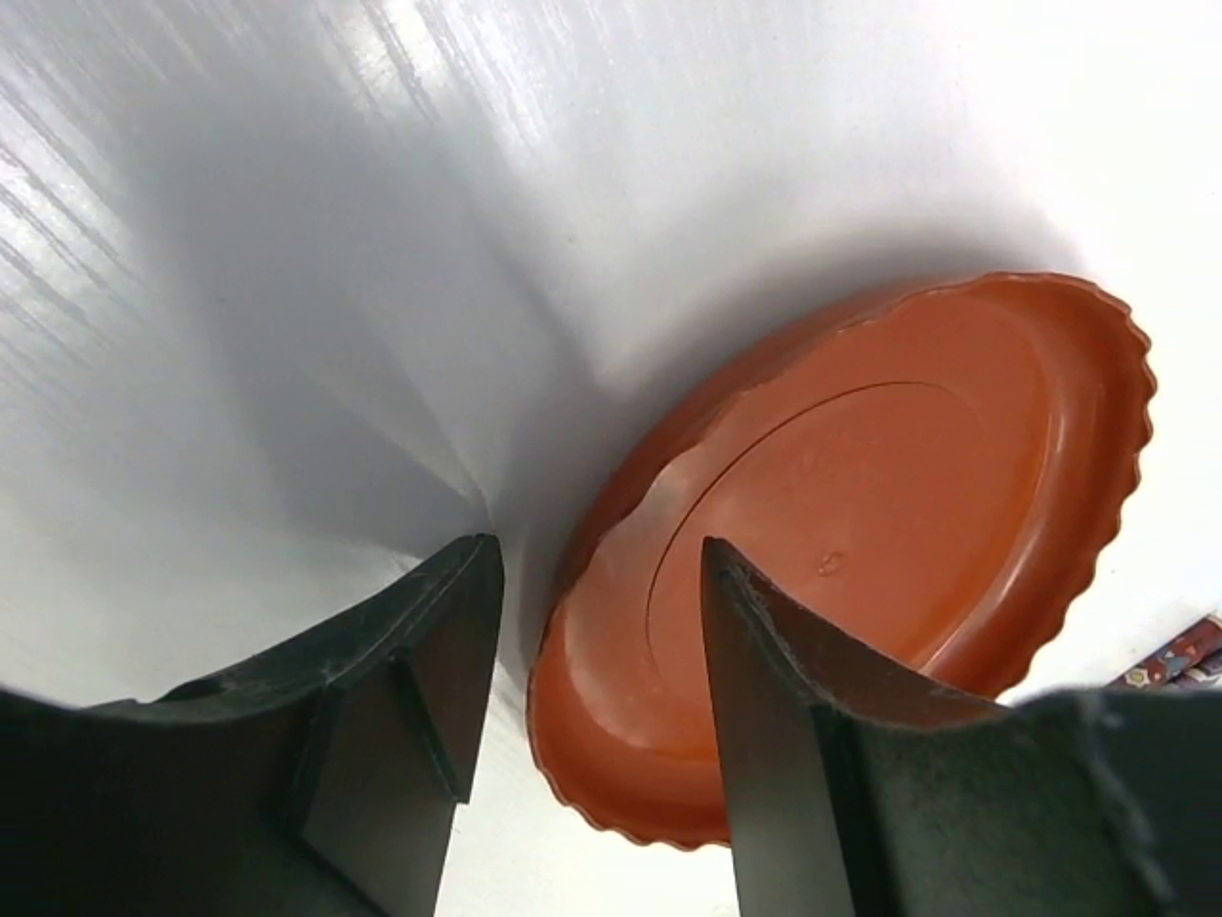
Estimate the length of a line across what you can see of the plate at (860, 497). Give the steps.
Actual span ≈ 16.9 cm
Edge pixels: (527, 710), (1150, 372)
Span in the image = √((1150 - 527)² + (710 - 372)²) = 709 px
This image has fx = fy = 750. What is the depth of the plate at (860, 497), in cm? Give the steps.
Distance = focal length × actual span / span in the image = 750 × 16.9 / 709 = 17.9 cm
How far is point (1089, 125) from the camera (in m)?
0.16
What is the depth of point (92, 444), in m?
0.11
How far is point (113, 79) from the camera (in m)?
0.09
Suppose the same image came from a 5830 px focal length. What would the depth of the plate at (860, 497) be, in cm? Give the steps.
Distance = focal length × actual span / span in the image = 5830 × 16.9 / 709 = 139.0 cm
